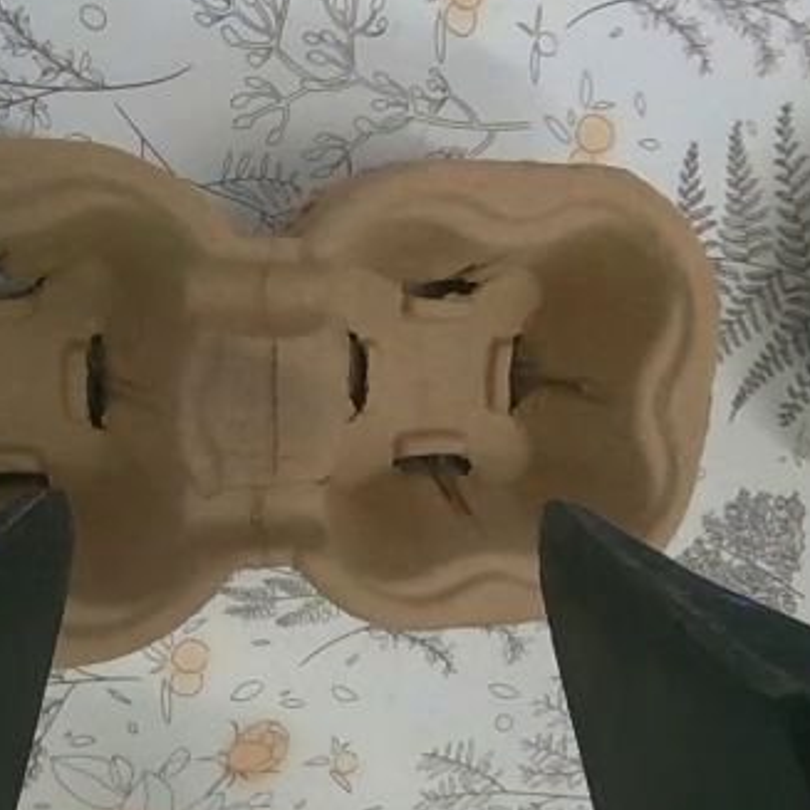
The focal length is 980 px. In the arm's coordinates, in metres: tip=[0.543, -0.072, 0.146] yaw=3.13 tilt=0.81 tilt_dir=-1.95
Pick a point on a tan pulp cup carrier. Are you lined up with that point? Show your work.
Tan pulp cup carrier: pixel (226, 422)
Spot straight below the gripper: (211, 458)
Gap right in the picture ≈ 0.003 m
Gap up in the picture ≈ 0.007 m
Picture right, in the arm's axes = (cos(yaw), sin(yaw)) = (cos(3.13), sin(3.13)) = (-1.000, 0.012)
Picture up, in the arm's axes = (-sin(yaw), cos(yaw)) = (-0.012, -1.000)
Move = gap right × picture right + gap up × picture up = 0.003 × (-1.000, 0.012) + 0.007 × (-0.012, -1.000) = (-0.003, -0.007) m
New position = tip + move = (0.543, -0.072) + (-0.003, -0.007) = (0.540, -0.079) m
Length of the move = √((-0.003)² + (-0.007)²) = 0.008 m
Lined up (within 0.02 m)? 0.008 < 0.02, so yes
